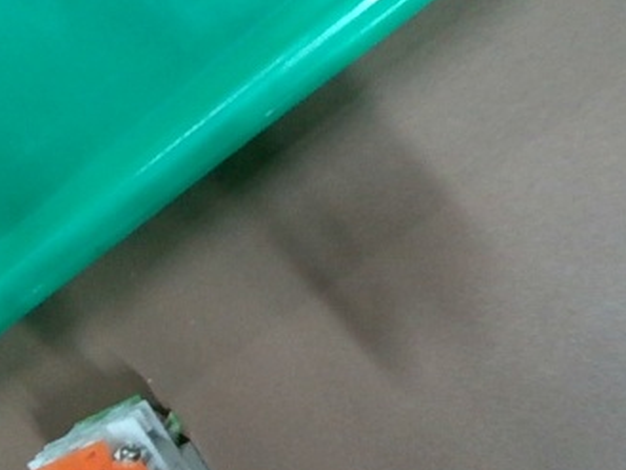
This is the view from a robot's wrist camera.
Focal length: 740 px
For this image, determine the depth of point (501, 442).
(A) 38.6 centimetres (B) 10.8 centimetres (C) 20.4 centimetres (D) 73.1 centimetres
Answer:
C
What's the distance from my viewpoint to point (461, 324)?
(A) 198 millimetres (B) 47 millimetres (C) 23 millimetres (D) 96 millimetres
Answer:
A
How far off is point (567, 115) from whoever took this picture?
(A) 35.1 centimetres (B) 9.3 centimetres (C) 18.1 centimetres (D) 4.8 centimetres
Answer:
C
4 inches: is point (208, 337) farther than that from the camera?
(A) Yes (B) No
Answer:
A
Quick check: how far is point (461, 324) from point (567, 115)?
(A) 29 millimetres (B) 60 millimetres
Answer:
B
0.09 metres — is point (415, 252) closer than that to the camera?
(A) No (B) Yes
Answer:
A
